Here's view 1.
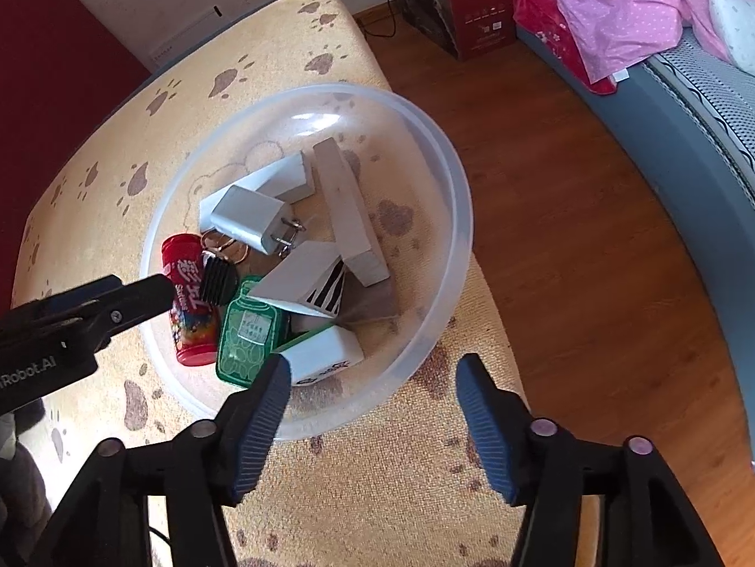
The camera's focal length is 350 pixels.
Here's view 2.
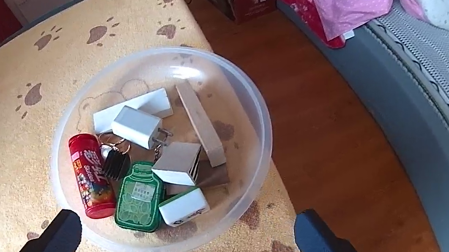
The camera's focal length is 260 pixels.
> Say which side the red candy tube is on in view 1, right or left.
left
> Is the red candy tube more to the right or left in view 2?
left
